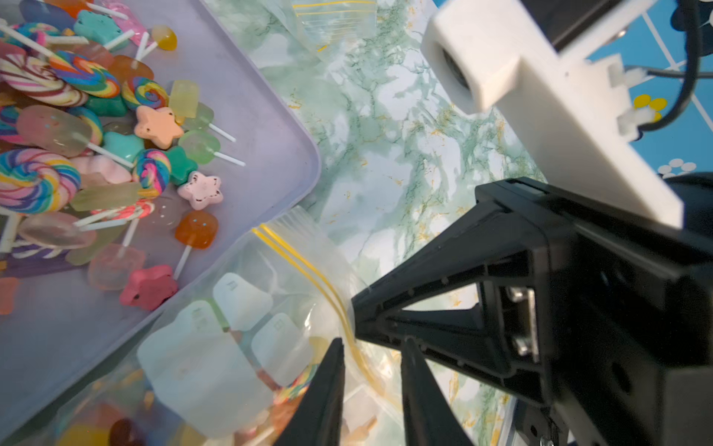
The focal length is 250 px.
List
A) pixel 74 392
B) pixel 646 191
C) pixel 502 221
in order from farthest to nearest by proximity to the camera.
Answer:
1. pixel 74 392
2. pixel 502 221
3. pixel 646 191

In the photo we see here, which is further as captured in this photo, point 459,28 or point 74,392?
point 74,392

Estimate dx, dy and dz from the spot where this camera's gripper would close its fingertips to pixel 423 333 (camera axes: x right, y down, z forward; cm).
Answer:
(2.4, 0.1, 1.6)

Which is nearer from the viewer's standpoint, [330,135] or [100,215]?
[100,215]

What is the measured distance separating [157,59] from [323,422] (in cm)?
23.7

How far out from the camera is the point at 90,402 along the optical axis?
0.386 ft

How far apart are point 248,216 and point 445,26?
0.537ft

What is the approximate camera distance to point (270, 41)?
0.23 metres

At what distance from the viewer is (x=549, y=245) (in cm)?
8.0

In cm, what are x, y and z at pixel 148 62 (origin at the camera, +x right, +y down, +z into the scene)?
(-15.6, -9.7, 17.5)

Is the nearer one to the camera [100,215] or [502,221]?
[502,221]

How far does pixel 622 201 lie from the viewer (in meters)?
0.08

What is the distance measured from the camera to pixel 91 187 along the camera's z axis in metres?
0.13

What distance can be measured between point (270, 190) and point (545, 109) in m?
0.18

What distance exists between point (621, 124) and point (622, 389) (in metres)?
0.08

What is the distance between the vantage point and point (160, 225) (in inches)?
6.02

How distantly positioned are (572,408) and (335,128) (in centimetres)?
23.5

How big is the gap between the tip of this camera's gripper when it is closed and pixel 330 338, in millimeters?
34

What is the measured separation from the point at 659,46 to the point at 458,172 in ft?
1.10

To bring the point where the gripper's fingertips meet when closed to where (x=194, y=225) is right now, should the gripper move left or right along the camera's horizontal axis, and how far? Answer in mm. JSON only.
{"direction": "left", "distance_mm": 111}

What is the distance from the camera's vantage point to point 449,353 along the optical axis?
4.09 inches

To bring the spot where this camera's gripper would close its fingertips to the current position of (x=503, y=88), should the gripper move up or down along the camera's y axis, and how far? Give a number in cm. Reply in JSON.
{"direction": "up", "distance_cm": 8.7}

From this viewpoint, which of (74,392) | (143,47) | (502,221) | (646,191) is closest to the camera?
(646,191)

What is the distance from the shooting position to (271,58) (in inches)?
9.05

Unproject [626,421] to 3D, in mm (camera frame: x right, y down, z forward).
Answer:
(75, 59, 73)

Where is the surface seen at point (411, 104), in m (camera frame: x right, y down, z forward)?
(0.054, -0.123, 0.313)

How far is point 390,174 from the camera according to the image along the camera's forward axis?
0.26 m
